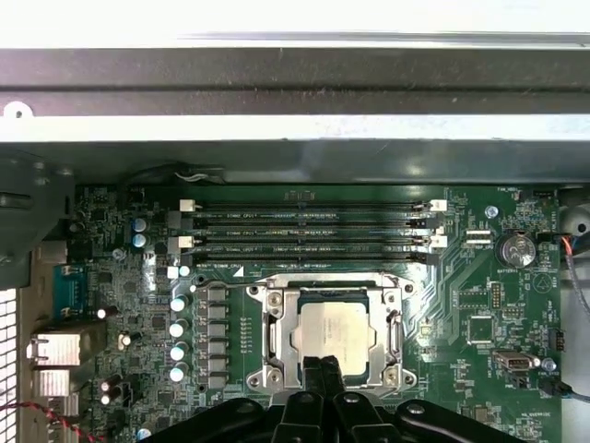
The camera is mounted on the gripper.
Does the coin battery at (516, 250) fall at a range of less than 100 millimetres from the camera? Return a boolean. False
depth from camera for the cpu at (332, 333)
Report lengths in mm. 213 millimetres.
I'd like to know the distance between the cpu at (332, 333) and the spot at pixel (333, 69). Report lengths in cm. 17.0 centimetres.
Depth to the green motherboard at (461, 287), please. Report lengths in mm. 223 millimetres.
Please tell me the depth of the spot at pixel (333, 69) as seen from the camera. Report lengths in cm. 7.2 centimetres.
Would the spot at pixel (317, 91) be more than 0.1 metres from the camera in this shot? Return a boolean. False
